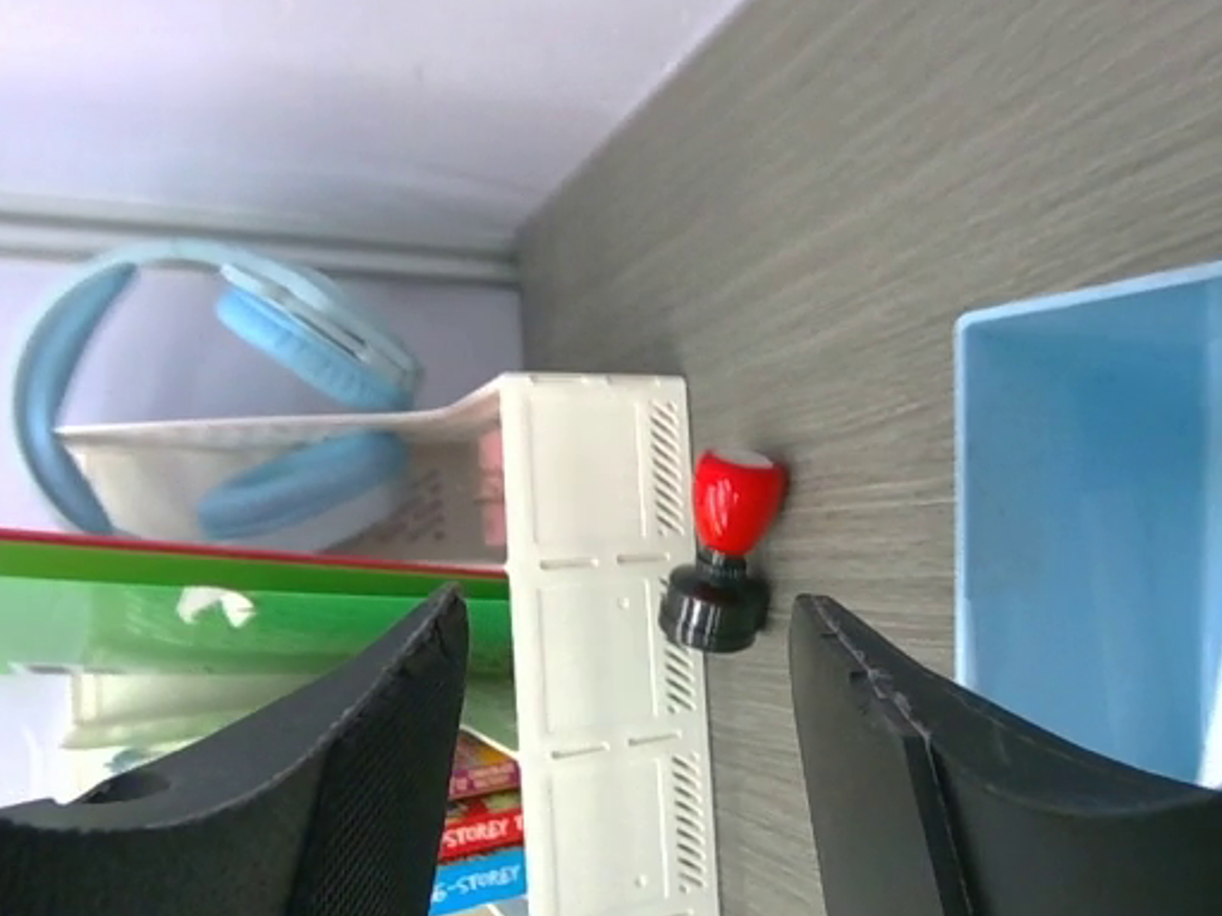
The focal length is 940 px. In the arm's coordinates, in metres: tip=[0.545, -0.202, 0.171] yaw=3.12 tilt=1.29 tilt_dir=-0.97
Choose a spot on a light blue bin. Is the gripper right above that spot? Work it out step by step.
Light blue bin: at (1113, 405)
Going straight down, the gripper lands at: (1158, 574)
Gap right in the image ≈ -0.003 m
Gap up in the image ≈ 0.038 m
Image right, in the arm's axes = (cos(yaw), sin(yaw)) = (cos(3.12), sin(3.12)) = (-1.000, 0.022)
Image up, in the arm's axes = (-sin(yaw), cos(yaw)) = (-0.022, -1.000)
Move = gap right × image right + gap up × image up = -0.003 × (-1.000, 0.022) + 0.038 × (-0.022, -1.000) = (0.002, -0.038) m
New position = tip + move = (0.545, -0.202) + (0.002, -0.038) = (0.547, -0.240) m
Length of the move = √(0.002² + (-0.038)²) = 0.038 m
Lined up (within 0.02 m)? 0.038 ≥ 0.02, so no
